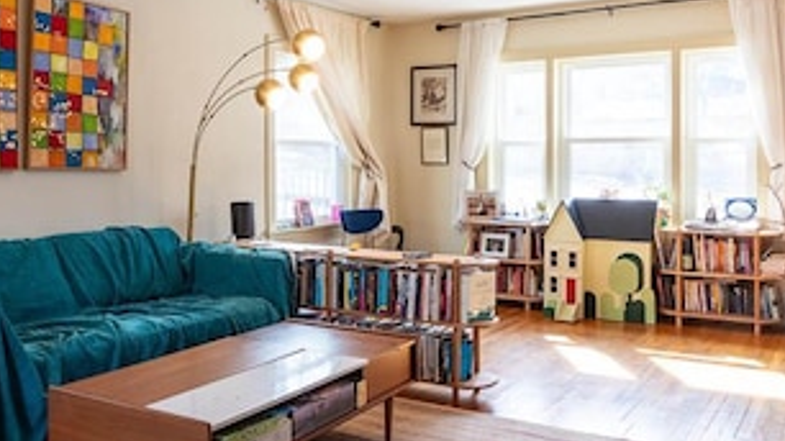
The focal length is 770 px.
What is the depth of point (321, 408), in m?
2.747
